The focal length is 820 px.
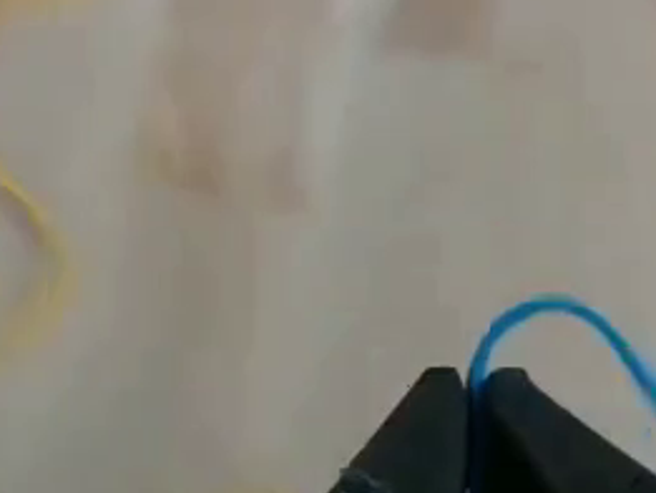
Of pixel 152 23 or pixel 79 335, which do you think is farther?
pixel 152 23

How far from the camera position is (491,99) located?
205 mm

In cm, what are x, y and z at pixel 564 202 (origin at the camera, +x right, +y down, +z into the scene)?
(5.6, -1.0, 19.0)

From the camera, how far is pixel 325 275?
0.182m

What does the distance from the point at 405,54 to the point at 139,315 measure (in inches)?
3.72

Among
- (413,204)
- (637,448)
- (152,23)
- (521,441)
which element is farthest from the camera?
(152,23)

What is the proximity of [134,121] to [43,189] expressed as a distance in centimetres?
2.7

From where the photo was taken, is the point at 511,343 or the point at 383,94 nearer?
the point at 511,343

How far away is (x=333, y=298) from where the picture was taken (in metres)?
0.179

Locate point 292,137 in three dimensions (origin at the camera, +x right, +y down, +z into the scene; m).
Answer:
(-0.008, -0.026, 0.200)

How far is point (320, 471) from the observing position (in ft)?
0.527

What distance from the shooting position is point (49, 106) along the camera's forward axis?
205 millimetres

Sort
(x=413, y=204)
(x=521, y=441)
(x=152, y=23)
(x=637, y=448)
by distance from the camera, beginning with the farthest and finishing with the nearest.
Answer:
(x=152, y=23) > (x=413, y=204) > (x=637, y=448) > (x=521, y=441)

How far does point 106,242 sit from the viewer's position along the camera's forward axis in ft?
0.612

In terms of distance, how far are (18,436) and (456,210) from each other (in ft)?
0.341

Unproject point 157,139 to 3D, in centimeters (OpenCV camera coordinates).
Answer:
(-4.0, -2.5, 20.0)

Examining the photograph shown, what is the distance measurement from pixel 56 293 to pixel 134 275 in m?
0.016

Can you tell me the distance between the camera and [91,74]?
0.210 meters

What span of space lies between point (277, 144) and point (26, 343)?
7.1 cm

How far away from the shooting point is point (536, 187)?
19.2 cm

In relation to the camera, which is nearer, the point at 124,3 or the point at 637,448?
the point at 637,448

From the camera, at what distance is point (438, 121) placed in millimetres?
201

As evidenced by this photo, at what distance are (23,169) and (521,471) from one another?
152 millimetres
